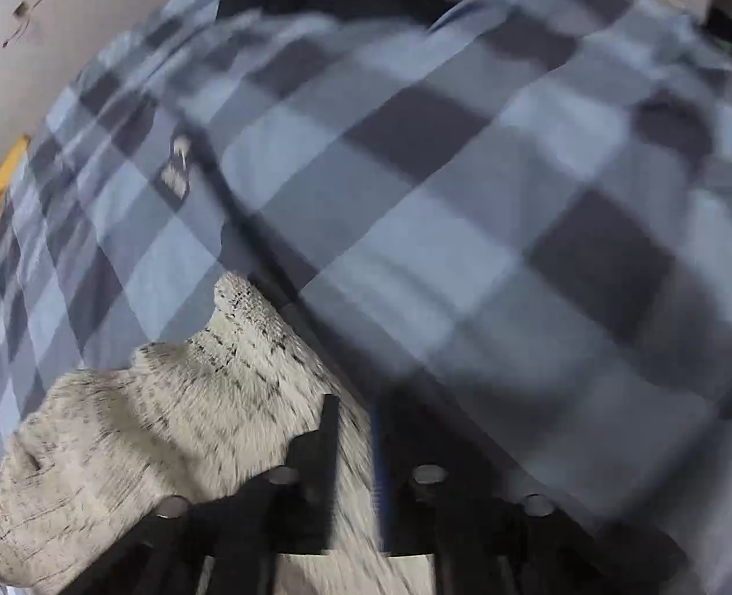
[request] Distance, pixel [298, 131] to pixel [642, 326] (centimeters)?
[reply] 28.7
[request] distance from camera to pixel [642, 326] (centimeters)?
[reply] 15.4
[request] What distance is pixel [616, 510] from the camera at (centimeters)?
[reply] 12.8
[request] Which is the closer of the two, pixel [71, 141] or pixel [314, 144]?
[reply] pixel [314, 144]
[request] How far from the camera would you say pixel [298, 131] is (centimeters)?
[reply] 27.6
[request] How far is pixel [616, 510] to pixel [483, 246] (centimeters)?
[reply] 16.8
